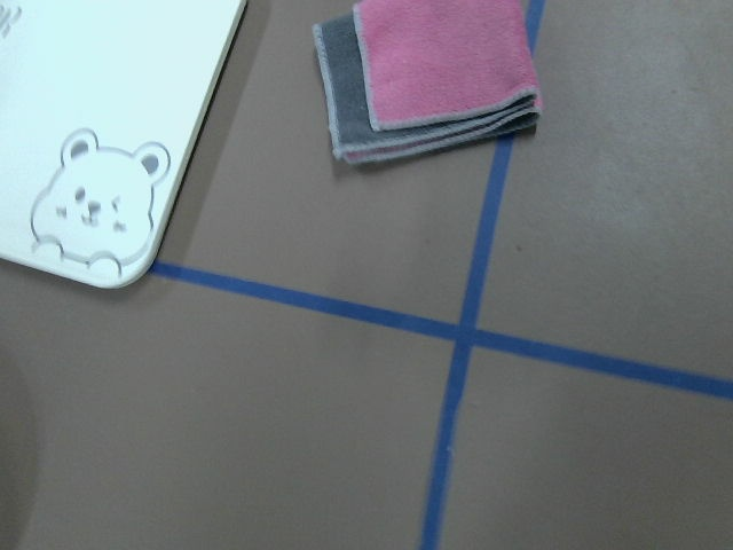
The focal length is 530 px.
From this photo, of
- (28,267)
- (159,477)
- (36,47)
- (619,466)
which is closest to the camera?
(619,466)

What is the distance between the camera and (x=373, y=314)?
1.061ft

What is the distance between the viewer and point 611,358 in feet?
0.93

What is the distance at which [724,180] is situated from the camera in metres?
0.29

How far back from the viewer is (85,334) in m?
0.38

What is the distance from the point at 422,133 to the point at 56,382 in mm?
304

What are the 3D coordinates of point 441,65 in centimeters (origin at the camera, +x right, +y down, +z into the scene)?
(4.8, -13.2, 33.7)

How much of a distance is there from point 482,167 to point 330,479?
0.21m

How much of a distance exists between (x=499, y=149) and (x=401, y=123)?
64 millimetres

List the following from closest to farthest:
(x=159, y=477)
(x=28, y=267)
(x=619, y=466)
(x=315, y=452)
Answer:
(x=619, y=466) → (x=315, y=452) → (x=159, y=477) → (x=28, y=267)

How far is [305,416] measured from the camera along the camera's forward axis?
32.0cm

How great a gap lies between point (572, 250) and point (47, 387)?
0.36 m

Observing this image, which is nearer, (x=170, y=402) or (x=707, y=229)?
(x=707, y=229)

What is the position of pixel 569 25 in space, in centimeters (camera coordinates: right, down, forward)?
(12.9, -15.7, 33.5)

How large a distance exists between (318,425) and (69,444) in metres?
0.18

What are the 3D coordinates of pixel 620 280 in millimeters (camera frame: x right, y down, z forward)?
(140, 4, 292)

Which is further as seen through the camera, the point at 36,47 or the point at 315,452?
the point at 36,47

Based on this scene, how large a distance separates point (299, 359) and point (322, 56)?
0.677 ft

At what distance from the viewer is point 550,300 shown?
0.30 meters

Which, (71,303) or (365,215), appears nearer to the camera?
(365,215)

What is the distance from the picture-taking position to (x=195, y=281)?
36.1 centimetres

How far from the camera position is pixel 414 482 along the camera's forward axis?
0.29 m

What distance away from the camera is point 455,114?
0.33m
